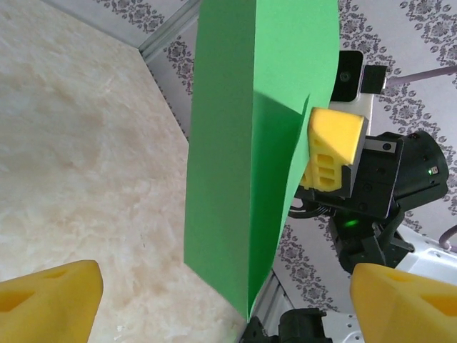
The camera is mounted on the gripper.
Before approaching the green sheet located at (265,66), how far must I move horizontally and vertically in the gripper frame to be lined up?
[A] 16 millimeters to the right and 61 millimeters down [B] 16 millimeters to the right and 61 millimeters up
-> [B]
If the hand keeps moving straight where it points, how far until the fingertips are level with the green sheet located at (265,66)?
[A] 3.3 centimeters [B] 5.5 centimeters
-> [B]
